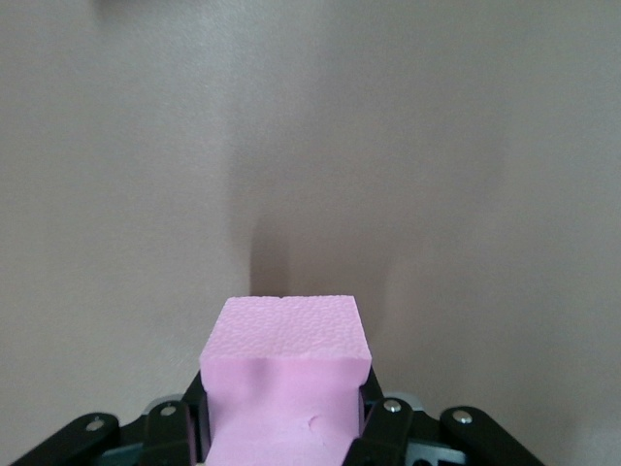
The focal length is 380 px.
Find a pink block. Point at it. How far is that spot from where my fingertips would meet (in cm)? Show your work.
Where the fingertips would meet: pixel (288, 371), depth ≈ 16.4 cm
Pink block: pixel (285, 361), depth ≈ 12.7 cm
Ahead = object depth − fingertip depth = 12.7 − 16.4 = -3.7 cm
Right of the fingertips ≈ 0.2 cm
Down from the fingertips ≈ -1.7 cm
Straight-line distance = √(ahead² + right² + down²) = √((-3.7)² + 0.2² + (-1.7)²) = 4.1 cm
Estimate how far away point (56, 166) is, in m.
0.19
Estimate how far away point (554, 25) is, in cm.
19.3
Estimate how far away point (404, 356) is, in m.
0.22
